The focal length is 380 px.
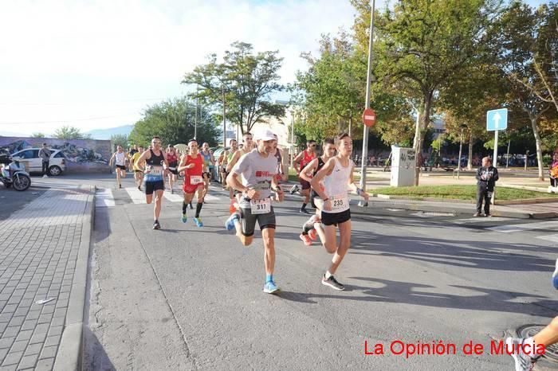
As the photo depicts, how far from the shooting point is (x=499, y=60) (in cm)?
1908

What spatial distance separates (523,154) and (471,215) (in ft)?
227

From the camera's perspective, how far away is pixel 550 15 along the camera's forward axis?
21.4 metres

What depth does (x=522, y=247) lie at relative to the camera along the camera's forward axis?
286 inches

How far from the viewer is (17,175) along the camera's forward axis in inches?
575

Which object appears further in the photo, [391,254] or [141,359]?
[391,254]

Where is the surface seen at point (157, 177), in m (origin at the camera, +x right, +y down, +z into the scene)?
(-2.68, -0.18, 8.31)

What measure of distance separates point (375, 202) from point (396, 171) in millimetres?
6229

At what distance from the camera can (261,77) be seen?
33.3 meters

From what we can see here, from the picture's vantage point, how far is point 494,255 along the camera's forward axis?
21.4 ft

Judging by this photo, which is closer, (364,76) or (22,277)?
(22,277)

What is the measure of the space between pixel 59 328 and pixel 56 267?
214 cm

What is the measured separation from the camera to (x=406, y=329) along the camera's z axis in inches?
144

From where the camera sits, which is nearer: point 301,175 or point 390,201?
point 301,175

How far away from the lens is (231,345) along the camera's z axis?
3314 millimetres

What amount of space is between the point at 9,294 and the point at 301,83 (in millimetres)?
24827

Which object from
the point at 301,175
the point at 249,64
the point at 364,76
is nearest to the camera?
the point at 301,175

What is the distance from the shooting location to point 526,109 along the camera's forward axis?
949 inches

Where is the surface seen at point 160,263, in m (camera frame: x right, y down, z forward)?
(-1.78, 1.18, 5.68)

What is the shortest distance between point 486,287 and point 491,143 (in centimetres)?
4297

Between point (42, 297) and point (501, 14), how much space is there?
66.4ft

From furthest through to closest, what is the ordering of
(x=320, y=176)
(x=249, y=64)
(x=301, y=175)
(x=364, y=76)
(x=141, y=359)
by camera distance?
(x=249, y=64) > (x=364, y=76) > (x=301, y=175) > (x=320, y=176) > (x=141, y=359)

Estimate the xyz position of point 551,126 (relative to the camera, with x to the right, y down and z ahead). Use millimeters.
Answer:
(19500, -4197, 27031)
